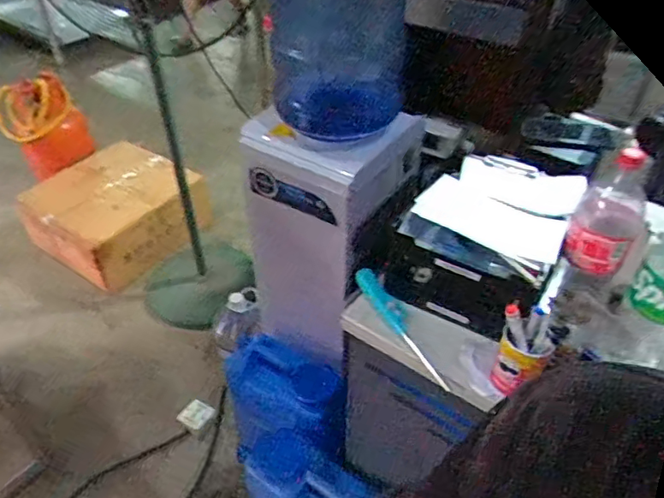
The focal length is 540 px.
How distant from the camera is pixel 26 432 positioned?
173.8cm

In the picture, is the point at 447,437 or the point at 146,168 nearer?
the point at 447,437

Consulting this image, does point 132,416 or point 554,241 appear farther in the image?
point 132,416

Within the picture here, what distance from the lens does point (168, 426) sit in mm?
1859

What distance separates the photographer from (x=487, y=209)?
929mm

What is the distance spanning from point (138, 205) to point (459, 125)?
180.2 cm

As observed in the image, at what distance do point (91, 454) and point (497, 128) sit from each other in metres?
1.589

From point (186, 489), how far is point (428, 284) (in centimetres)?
124.0

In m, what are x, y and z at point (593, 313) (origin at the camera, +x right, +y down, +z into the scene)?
(0.426, 0.105, 0.889)

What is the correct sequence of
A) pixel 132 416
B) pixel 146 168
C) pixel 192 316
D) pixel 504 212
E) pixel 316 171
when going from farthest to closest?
pixel 146 168 → pixel 192 316 → pixel 132 416 → pixel 316 171 → pixel 504 212

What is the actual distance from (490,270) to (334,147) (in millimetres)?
451

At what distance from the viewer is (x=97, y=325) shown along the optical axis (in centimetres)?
238.6

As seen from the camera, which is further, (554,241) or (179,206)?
(179,206)

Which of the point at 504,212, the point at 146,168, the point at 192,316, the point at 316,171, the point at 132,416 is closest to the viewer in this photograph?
the point at 504,212

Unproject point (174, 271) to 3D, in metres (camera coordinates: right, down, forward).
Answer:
(-0.678, 0.097, 2.324)

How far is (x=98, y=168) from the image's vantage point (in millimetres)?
2595

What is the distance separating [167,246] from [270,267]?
0.883 m

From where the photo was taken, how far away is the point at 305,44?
3.046 ft

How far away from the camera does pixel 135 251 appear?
2.350 meters

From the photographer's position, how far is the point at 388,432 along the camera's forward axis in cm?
110.0

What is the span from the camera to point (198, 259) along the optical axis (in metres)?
2.389

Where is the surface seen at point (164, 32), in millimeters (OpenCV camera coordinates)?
(-575, -742, 1862)

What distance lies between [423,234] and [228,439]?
1311 mm
